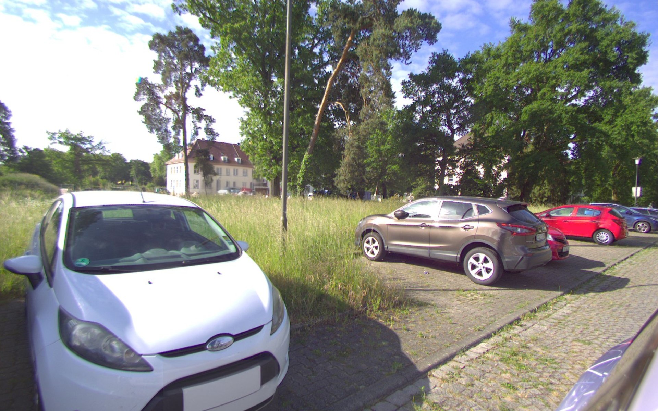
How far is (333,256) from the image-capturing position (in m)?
8.13

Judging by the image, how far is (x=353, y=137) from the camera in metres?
28.6

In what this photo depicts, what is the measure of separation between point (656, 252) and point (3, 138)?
4356 inches

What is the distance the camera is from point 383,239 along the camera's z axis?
26.2ft

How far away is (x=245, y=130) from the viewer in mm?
33872

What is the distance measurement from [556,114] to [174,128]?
45335 mm

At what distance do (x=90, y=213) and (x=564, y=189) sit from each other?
66.6 meters

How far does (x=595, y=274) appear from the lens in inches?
291

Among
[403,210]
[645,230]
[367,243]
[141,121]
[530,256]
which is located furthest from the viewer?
[141,121]

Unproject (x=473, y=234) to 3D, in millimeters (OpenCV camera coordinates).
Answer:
(2782, 584, 6371)

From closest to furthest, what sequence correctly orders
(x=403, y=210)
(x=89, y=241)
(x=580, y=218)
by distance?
1. (x=89, y=241)
2. (x=403, y=210)
3. (x=580, y=218)

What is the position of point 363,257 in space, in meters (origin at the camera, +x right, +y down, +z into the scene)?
(0.97, 1.33, 8.47)

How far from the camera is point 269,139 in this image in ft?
105

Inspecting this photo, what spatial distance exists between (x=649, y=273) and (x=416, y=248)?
5.27m

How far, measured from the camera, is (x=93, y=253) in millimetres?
3530

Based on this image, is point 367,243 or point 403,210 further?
point 367,243

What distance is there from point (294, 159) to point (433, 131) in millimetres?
13589

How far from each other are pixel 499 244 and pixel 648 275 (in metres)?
3.93

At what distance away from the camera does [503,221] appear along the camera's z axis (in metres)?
6.14

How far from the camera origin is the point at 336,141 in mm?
30220

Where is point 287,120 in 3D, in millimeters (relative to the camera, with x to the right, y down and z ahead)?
(-593, -1249, 5432)

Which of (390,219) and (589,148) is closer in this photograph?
(390,219)

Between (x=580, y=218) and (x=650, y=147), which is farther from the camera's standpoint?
(x=650, y=147)
